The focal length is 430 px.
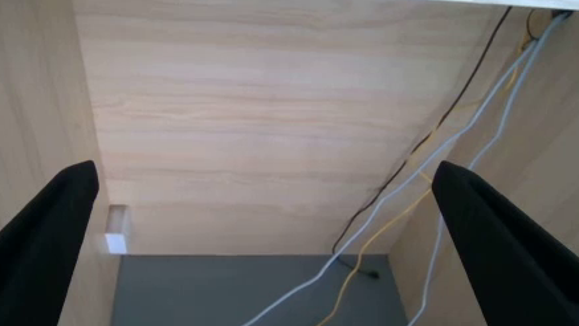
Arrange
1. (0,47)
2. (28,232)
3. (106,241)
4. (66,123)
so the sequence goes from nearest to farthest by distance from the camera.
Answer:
(28,232) < (0,47) < (66,123) < (106,241)

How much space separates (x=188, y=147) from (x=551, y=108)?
602 mm

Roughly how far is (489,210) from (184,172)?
80.5cm

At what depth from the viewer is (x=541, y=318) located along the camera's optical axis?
0.294 ft

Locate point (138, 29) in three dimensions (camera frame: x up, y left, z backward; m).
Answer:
(0.198, 0.227, -0.648)

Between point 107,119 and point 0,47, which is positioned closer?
point 0,47

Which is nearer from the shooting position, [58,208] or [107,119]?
[58,208]

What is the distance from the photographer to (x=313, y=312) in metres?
1.05

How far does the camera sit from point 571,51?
0.71 metres

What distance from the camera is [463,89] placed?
33.06 inches

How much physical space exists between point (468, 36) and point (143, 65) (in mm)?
527

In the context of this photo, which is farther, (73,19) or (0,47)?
(73,19)

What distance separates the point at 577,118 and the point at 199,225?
721 millimetres

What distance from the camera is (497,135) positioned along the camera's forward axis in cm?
83.7

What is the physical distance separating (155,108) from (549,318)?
729 millimetres

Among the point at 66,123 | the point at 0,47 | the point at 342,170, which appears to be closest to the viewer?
the point at 0,47

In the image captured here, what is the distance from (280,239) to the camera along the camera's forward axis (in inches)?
42.68

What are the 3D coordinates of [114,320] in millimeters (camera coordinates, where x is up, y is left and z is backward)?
(-354, 395, -930)

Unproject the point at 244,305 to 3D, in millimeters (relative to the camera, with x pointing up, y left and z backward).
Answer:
(-340, 110, -1021)

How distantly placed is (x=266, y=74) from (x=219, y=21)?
12.4 cm

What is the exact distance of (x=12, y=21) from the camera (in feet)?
1.34

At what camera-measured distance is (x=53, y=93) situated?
1.727 feet

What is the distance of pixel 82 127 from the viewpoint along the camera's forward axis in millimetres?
664
